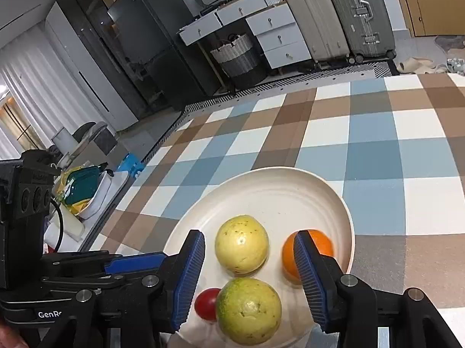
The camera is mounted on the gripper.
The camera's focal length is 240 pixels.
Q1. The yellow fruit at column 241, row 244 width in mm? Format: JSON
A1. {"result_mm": 48}

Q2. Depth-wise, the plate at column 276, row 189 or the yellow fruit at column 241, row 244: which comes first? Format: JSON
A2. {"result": "yellow fruit"}

